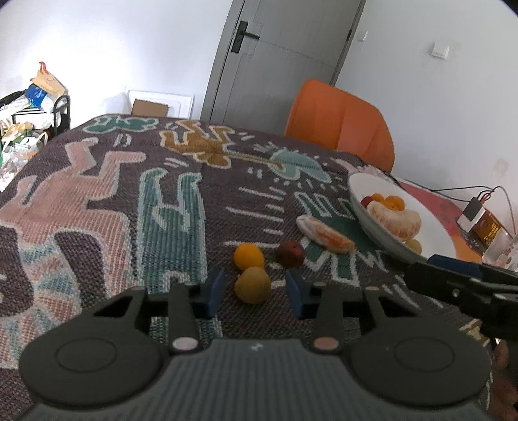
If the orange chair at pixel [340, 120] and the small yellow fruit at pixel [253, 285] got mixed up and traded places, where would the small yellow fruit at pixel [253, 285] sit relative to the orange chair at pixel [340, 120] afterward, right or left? Right.
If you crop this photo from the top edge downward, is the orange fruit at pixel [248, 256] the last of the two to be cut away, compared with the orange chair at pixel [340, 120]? Yes.
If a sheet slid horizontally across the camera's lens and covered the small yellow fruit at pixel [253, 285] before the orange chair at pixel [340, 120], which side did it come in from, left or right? Left.
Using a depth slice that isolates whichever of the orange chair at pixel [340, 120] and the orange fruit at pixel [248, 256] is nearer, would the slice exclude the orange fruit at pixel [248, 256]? No.
